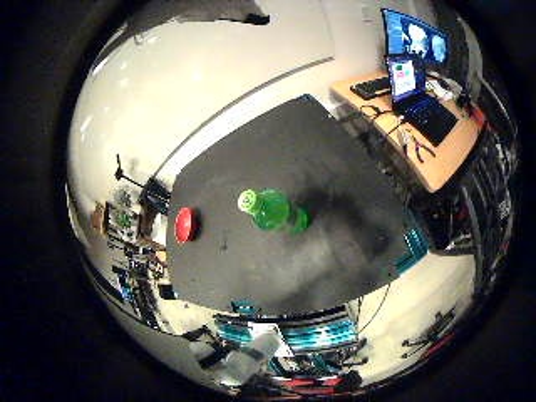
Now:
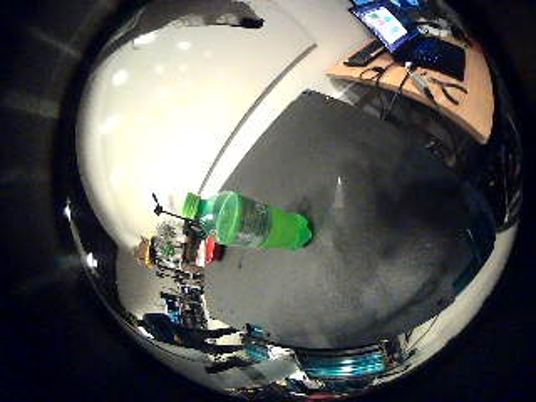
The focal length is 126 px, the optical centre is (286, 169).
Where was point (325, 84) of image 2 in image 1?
[325, 93]
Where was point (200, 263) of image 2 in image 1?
[155, 239]
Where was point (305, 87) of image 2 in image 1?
[308, 92]
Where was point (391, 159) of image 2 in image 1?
[367, 185]
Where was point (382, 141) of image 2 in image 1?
[364, 170]
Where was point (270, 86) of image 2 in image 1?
[277, 77]
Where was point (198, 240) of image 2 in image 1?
[153, 213]
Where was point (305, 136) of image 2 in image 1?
[304, 142]
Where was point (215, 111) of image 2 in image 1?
[213, 81]
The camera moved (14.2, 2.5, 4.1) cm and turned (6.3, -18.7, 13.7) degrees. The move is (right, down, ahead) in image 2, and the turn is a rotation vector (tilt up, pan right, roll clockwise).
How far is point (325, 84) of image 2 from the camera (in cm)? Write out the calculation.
Match in image 1: (325, 93)
Lens distortion: too large to triangulate
Depth by eye: about 67.8 cm
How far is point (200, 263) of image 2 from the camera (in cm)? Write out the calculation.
Match in image 1: (155, 239)
Lens distortion: too large to triangulate
Depth by eye: about 106.6 cm
